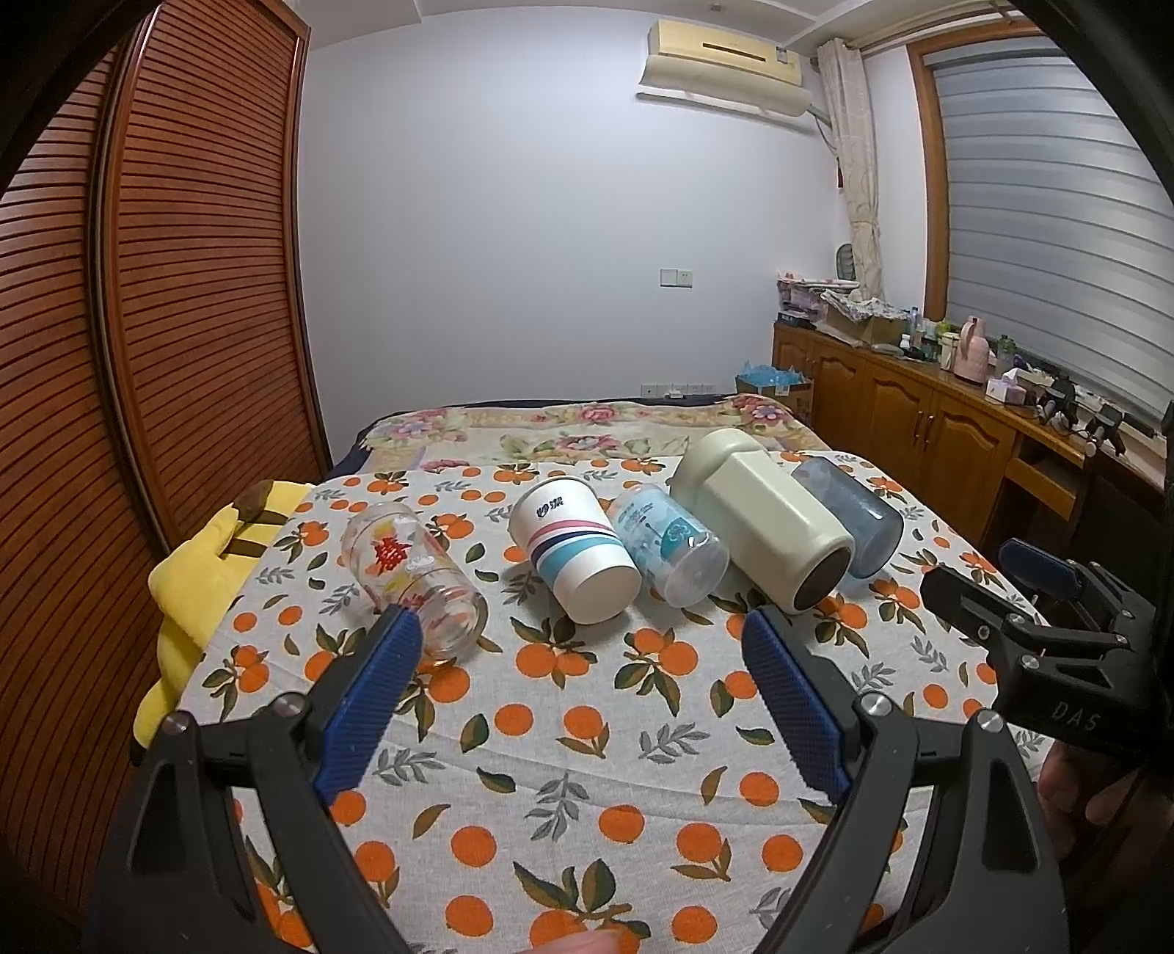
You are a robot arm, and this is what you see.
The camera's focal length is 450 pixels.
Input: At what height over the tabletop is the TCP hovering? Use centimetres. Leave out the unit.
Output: 11.9
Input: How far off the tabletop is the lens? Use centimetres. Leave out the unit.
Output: 21.1
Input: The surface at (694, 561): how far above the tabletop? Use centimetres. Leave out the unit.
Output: 4.0
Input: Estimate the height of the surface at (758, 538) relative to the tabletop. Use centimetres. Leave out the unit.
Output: 5.3
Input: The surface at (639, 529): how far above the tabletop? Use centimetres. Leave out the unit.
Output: 4.6
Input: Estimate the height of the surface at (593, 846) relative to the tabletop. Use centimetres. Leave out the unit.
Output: 0.0
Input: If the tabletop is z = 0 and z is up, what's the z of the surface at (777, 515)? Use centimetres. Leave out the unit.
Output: 6.7
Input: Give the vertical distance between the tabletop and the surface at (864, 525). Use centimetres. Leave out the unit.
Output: 5.0
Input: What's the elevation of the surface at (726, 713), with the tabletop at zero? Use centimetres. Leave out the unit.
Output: 0.0
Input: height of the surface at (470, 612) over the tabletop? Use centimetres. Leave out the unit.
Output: 3.0
